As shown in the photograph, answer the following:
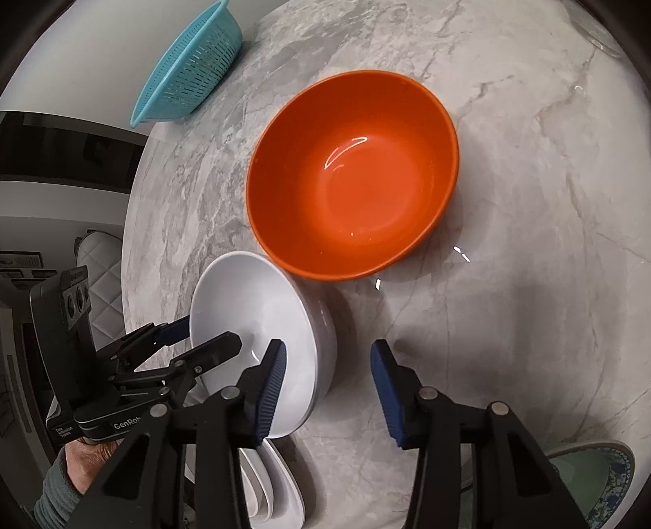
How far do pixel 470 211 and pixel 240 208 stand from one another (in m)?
0.182

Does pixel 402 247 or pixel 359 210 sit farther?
pixel 359 210

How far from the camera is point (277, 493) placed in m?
0.147

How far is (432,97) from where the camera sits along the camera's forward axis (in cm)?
8.2

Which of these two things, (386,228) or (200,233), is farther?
(200,233)

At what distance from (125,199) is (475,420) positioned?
7.811 feet

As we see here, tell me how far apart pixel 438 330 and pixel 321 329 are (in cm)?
6.5

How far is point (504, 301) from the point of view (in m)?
0.105

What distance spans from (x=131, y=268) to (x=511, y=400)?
1.935 feet

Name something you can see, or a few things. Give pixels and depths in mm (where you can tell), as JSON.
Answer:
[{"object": "orange bowl", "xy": [354, 195], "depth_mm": 144}, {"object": "teal colander", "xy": [190, 68]}, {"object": "green patterned plate", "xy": [590, 477]}, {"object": "white bowl", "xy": [252, 313], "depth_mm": 167}]

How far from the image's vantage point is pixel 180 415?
61 mm

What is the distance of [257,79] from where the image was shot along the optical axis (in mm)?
227

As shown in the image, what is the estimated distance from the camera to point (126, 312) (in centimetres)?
42.4

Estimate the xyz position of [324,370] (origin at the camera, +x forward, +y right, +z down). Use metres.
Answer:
(0.108, 0.000, 0.048)

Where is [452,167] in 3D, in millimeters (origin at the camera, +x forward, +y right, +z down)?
(78, 45, -36)

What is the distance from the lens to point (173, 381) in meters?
0.116

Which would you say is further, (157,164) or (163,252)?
(157,164)

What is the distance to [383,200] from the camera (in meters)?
0.135
